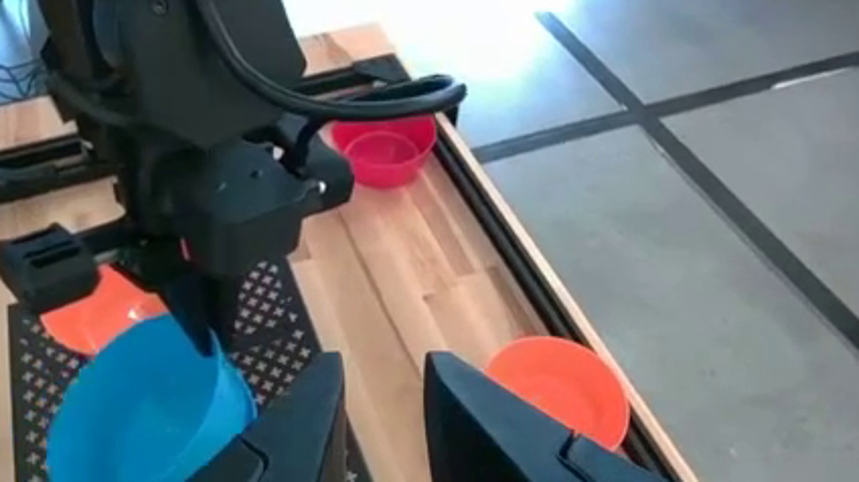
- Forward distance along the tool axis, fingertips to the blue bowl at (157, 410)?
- about 27.0 centimeters
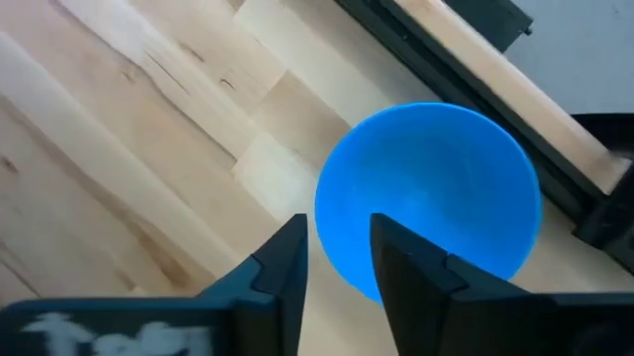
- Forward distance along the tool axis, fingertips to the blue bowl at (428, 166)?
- about 10.4 centimeters
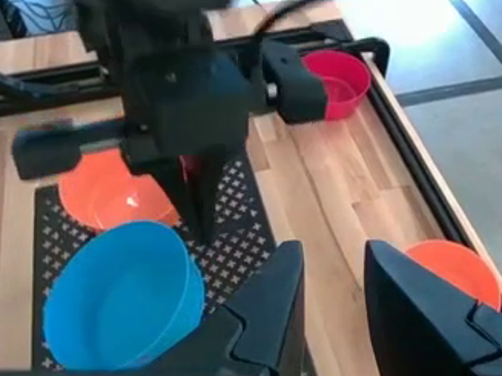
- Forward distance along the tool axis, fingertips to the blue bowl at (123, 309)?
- about 25.1 centimeters
